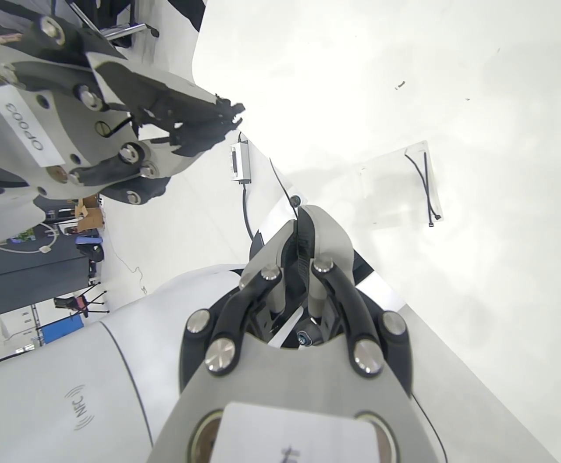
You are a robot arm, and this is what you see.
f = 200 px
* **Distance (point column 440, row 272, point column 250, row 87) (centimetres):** 46.2
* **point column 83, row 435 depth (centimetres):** 18.5
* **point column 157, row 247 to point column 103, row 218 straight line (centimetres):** 219.9
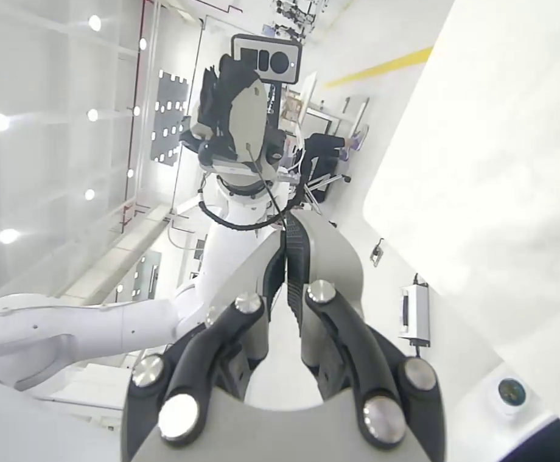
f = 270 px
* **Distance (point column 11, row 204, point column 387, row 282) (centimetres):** 574.8
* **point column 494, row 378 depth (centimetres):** 57.4
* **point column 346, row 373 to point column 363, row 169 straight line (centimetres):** 248.1
